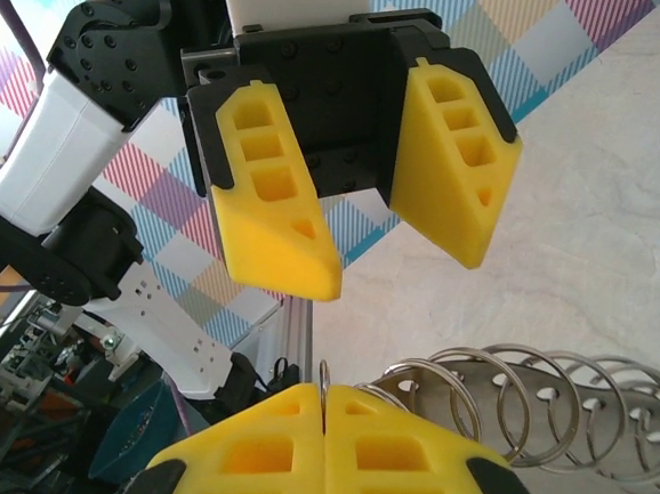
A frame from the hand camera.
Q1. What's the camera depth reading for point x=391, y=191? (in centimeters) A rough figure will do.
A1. 18 centimetres.

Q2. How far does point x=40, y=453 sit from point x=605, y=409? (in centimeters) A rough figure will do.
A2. 381 centimetres.

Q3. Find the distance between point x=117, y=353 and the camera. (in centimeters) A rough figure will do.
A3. 143 centimetres.

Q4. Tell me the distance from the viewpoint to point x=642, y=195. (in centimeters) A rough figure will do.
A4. 43 centimetres.

